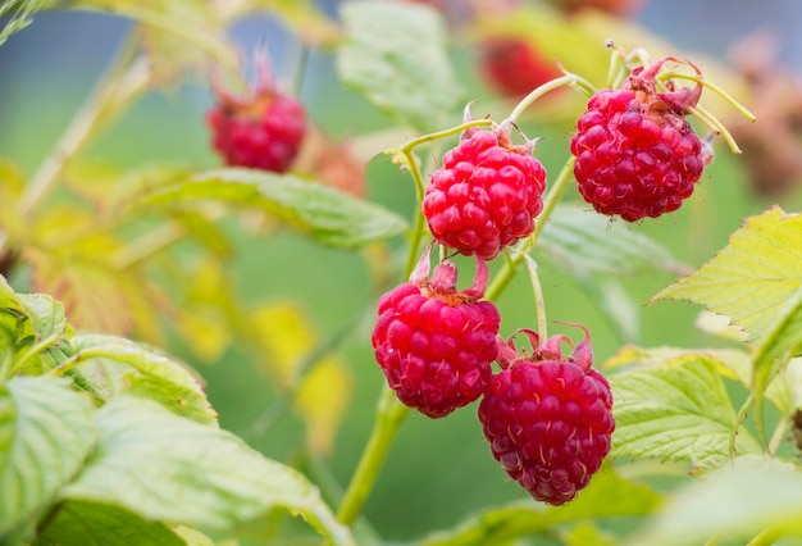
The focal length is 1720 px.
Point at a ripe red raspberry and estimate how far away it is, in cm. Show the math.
Position in the image: (548, 418)
Edge pixels: (536, 333), (559, 504)
Size in pixels = sqrt((559 - 536)^2 + (504 - 333)^2) = 173 px
Actual size ≈ 2.3 cm
Distance from the camera = focal length * actual size / size in pixels = 1720 * 2.3 / 173 = 22.9 cm
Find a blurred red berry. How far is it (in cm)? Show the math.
Position in the image: (258, 126)
Edge pixels: (208, 113), (302, 139)
Size in pixels = sqrt((302 - 208)^2 + (139 - 113)^2) = 98 px
Actual size ≈ 2.0 cm
Distance from the camera = focal length * actual size / size in pixels = 1720 * 2.0 / 98 = 35.1 cm
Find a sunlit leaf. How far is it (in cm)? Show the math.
Position in the image: (288, 204)
Edge pixels: (142, 196), (404, 227)
Size in pixels = sqrt((404 - 142)^2 + (227 - 196)^2) = 264 px
Actual size ≈ 4.3 cm
Distance from the camera = focal length * actual size / size in pixels = 1720 * 4.3 / 264 = 28.0 cm
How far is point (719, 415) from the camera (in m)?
0.25
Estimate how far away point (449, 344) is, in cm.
22.4
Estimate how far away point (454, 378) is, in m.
0.23
